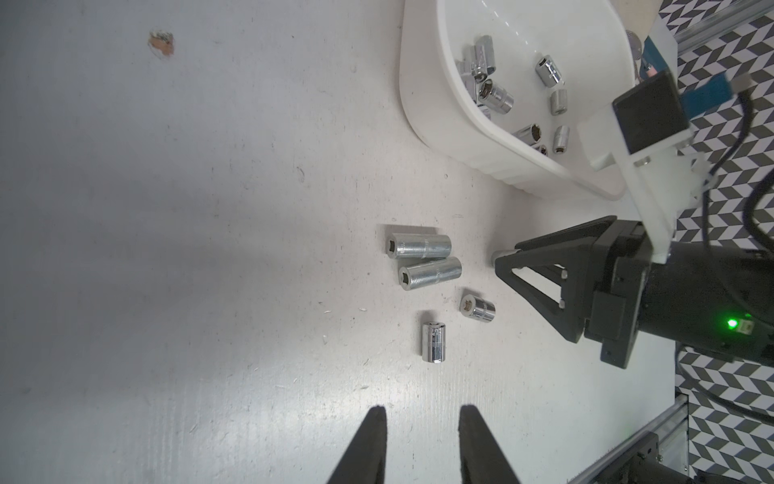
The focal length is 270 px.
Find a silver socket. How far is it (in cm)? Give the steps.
Pixel: (431, 273)
Edge pixels: (398, 280), (461, 265)
Size in pixels = √((461 - 398)² + (280 - 265)²) = 65 px
Real size ≈ 5.2 cm
Distance = focal length · real size / size in pixels = 270 · 5.2 / 65 = 21.6 cm
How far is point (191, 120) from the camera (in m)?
0.136
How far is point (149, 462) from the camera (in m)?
0.126
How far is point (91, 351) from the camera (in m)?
0.117
